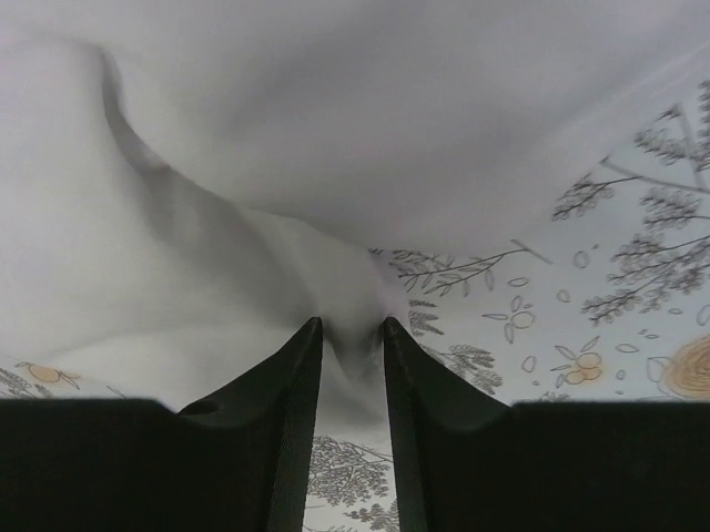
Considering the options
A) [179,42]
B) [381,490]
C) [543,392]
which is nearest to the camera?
[179,42]

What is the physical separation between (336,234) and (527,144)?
5.8cm

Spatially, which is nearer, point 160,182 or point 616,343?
point 160,182

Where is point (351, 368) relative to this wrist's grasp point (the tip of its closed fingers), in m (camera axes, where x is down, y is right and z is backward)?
(0.017, 0.000, -0.014)

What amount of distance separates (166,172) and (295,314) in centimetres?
6.0

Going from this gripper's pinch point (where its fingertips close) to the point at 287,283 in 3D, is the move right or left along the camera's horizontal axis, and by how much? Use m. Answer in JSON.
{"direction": "left", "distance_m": 0.021}

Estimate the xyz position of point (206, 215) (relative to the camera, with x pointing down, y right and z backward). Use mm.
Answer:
(-16, -44, -128)

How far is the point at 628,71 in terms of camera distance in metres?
0.108

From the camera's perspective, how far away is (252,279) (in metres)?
0.141

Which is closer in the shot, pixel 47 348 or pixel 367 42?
pixel 367 42

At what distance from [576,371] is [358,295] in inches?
3.80

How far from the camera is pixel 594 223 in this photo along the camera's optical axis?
0.133 m

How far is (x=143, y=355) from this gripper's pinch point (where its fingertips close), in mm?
76

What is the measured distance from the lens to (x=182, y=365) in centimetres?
16.1

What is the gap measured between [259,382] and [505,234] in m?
0.086

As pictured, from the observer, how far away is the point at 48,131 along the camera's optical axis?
4.33 inches

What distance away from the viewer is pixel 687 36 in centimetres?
10.3

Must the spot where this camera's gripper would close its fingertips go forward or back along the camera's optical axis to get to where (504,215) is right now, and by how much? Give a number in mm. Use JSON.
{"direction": "back", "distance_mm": 21}

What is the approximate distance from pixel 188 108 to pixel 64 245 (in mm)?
58

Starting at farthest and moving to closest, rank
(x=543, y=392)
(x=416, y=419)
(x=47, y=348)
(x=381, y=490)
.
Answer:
(x=381, y=490)
(x=543, y=392)
(x=47, y=348)
(x=416, y=419)

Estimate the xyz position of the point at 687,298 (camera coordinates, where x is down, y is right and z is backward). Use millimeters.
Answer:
(10, 115, -150)

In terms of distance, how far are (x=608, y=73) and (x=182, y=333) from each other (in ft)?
0.490

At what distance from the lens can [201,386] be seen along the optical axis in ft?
0.551

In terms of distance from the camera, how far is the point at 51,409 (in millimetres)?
34

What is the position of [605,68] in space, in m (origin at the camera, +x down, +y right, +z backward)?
(-0.050, 0.062, -0.107)

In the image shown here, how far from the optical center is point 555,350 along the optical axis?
16.5 centimetres

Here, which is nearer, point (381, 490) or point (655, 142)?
point (655, 142)
